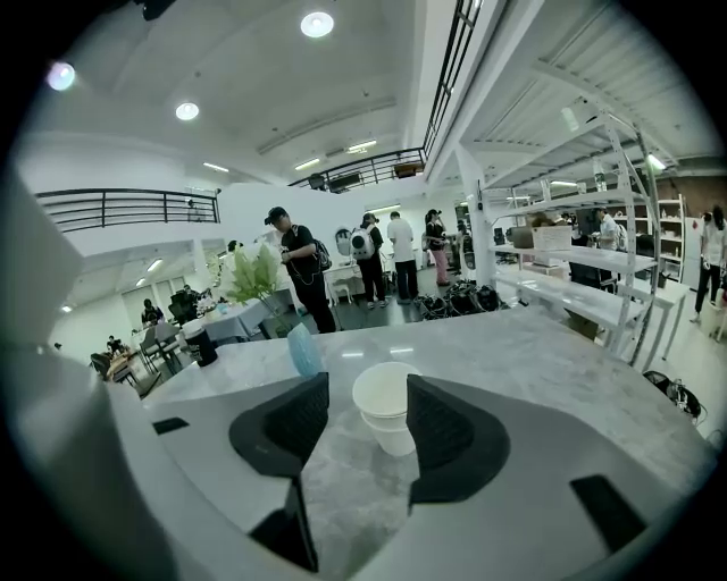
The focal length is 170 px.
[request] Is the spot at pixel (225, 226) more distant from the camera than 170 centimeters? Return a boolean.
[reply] true
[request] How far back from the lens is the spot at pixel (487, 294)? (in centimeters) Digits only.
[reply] 196.5
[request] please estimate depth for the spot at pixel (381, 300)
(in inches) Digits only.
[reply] 120.3
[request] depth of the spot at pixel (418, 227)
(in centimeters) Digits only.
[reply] 470.2
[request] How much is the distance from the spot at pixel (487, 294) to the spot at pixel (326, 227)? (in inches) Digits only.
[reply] 121.1
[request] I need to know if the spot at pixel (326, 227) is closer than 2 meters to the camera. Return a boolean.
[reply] false
